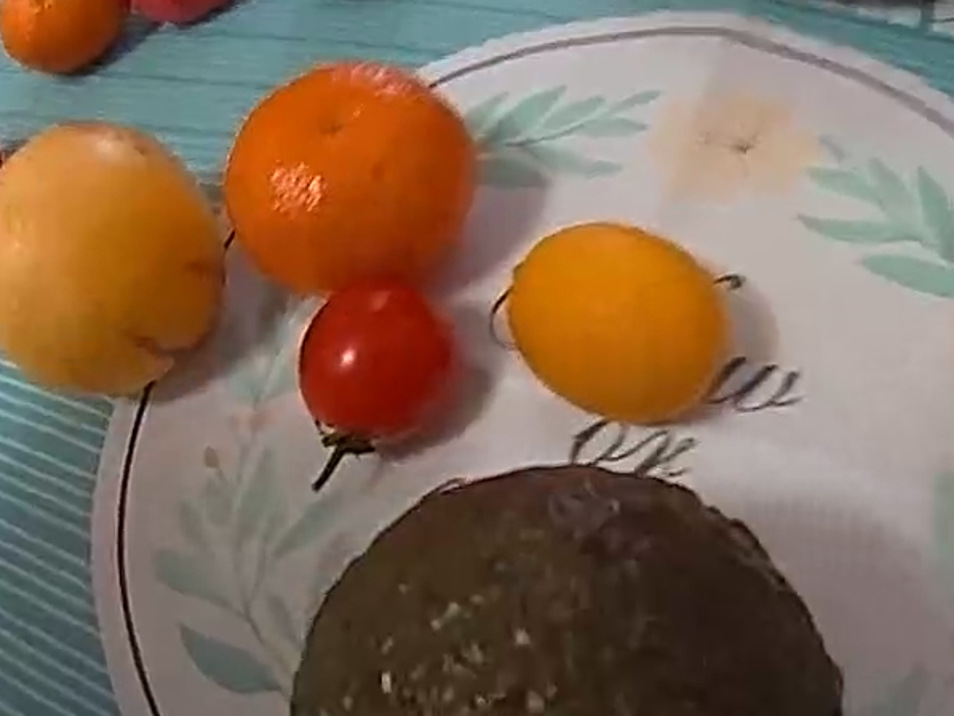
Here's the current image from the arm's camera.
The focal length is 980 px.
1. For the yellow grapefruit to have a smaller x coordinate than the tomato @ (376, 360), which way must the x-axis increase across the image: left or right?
right
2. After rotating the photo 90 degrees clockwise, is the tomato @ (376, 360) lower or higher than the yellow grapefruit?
lower
